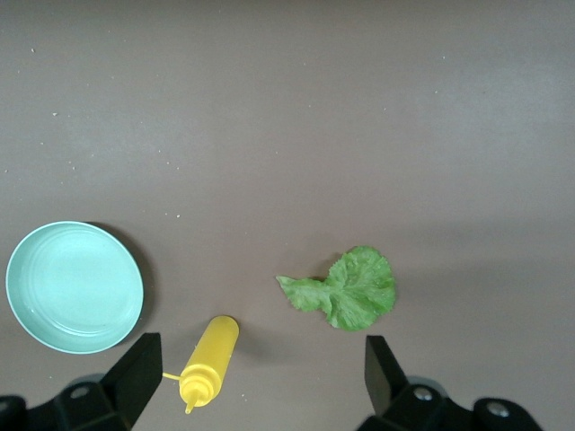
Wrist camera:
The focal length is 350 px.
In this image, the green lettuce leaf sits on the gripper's right.
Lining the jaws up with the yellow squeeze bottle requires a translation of 0.085 m to the left and 0.142 m down.
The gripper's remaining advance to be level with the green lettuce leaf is 0.331 m.
